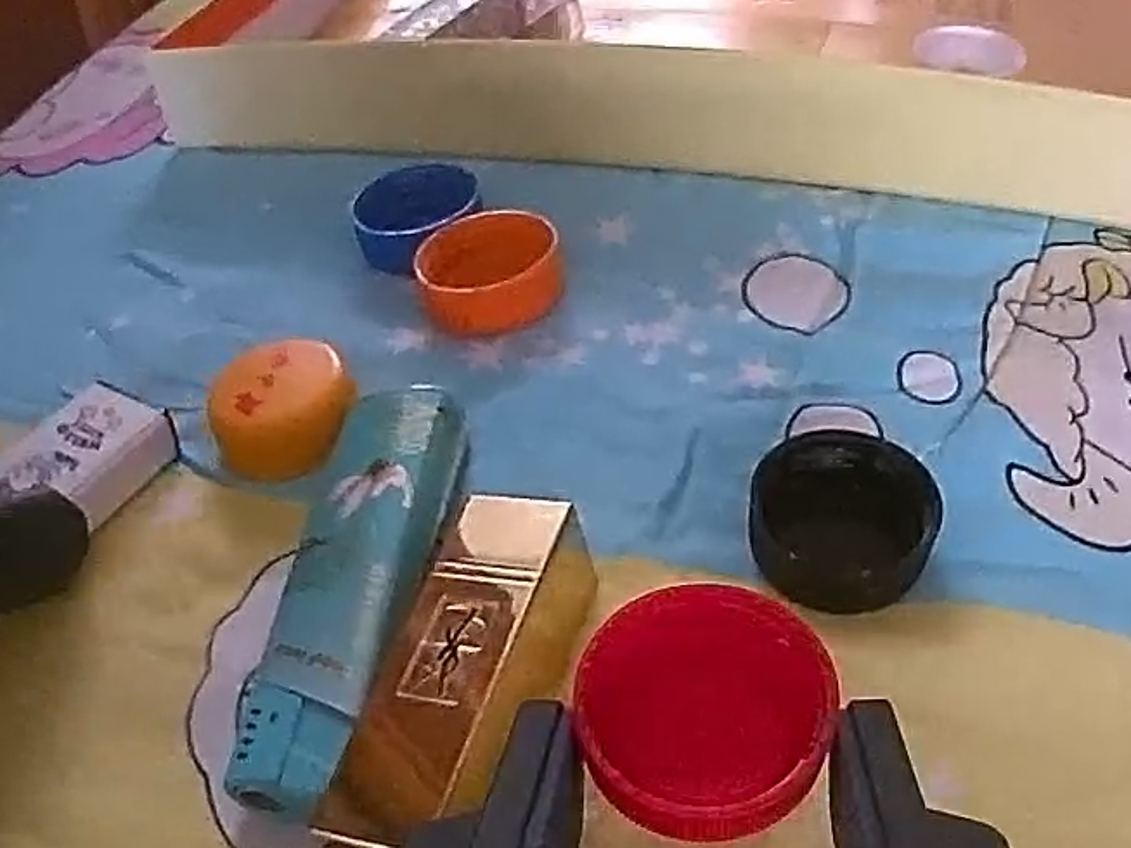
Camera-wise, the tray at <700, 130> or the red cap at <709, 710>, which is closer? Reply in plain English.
The red cap is the nearer one.
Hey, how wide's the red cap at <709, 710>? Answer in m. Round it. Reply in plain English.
Roughly 0.03 m.
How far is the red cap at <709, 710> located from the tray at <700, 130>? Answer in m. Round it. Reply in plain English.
Roughly 0.16 m in a straight line.
